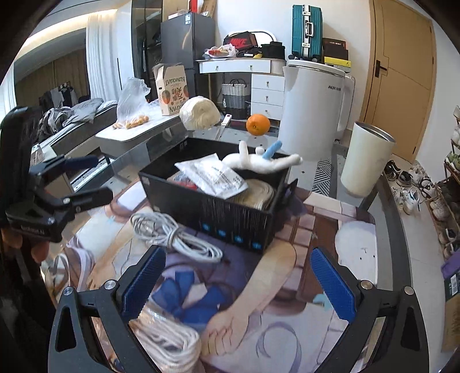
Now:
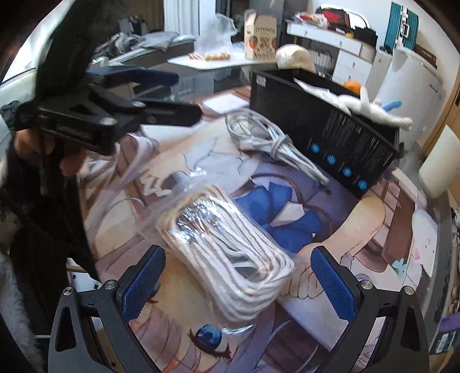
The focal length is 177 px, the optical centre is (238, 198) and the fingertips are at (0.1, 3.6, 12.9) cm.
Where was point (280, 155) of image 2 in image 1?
[176, 248]
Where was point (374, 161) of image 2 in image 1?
[255, 227]
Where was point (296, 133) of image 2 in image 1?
[188, 218]
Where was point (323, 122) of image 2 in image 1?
[201, 206]
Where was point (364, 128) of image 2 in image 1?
[233, 203]
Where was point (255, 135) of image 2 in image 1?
[156, 230]
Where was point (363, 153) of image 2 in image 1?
[242, 223]
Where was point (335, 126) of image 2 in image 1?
[210, 208]
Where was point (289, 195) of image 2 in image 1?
[192, 279]
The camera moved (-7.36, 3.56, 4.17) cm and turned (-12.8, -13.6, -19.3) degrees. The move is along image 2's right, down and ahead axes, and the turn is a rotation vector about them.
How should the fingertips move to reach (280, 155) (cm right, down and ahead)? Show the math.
Same point in image 1: (176, 248)
Lens distortion: too large to triangulate
Depth by eye: about 16.5 cm
Right of the camera: about 4.1 cm
Down from the camera: about -4.2 cm
From the fingertips = (right, down, depth) - fingertips = (4.1, -4.2, 16.5) - (0.1, 3.6, 12.9) = (4.0, -7.8, 3.6) cm
Would closing now pinch that exact spot? no
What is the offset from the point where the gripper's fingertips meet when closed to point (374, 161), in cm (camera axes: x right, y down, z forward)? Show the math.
Same point in image 1: (255, 227)
Lens distortion: too large to triangulate
Depth by eye: about 12.5 cm
Right of the camera: about 12.6 cm
Down from the camera: about -3.4 cm
From the fingertips = (right, down, depth) - fingertips = (12.6, -3.4, 12.5) - (0.1, 3.6, 12.9) = (12.5, -7.0, -0.4) cm
Would closing now pinch that exact spot? no
